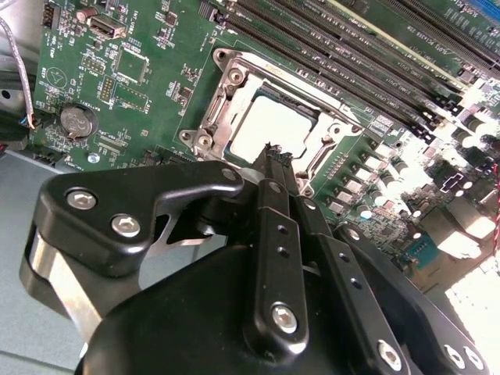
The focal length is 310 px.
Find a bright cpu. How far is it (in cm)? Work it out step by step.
Pixel: (266, 126)
Opposite edges: (242, 121), (302, 152)
Size in the image = √((302 − 242)² + (152 − 121)²) = 68 px
True size ≈ 4.3 cm
Depth = focal length × true size / size in the image = 310 × 4.3 / 68 = 19.6 cm
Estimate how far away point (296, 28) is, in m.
0.16
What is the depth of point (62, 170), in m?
0.22
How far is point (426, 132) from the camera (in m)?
0.18
